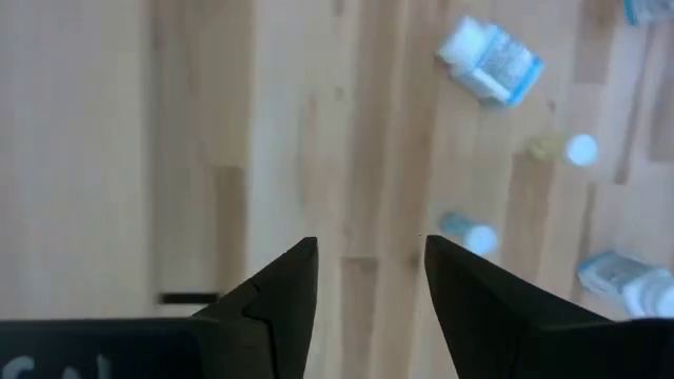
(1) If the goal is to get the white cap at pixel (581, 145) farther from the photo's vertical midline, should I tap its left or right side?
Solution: left
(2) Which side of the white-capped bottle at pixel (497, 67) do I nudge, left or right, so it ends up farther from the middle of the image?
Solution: left
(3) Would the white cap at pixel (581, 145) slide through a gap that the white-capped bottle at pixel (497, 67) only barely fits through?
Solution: yes
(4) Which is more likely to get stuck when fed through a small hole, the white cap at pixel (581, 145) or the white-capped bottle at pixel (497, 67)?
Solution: the white-capped bottle
